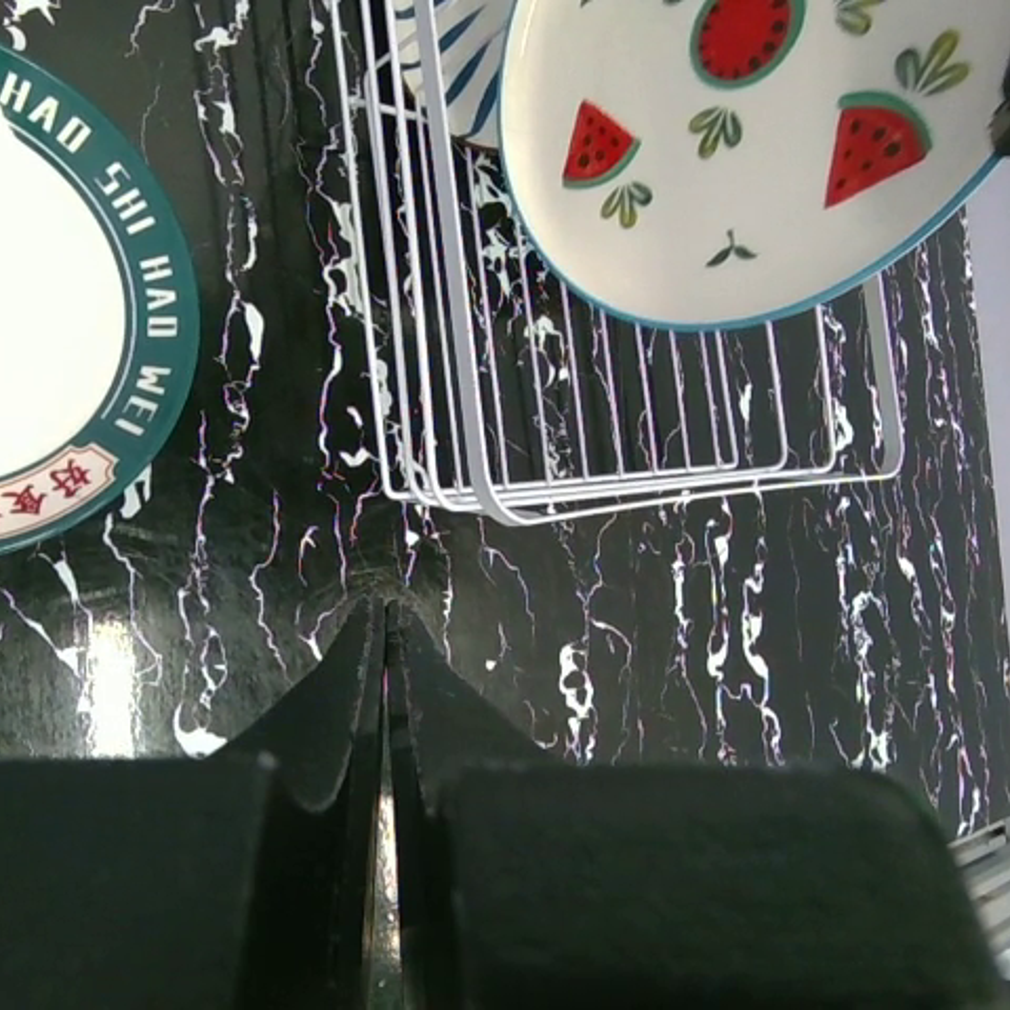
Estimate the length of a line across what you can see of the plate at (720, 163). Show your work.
Physical size ~ 15.8 cm
Edges: (506, 165), (990, 165)
Size in pixels = 990 - 506 = 484 px
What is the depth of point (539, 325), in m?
0.48
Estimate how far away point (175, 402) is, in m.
0.33
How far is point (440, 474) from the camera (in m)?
0.43
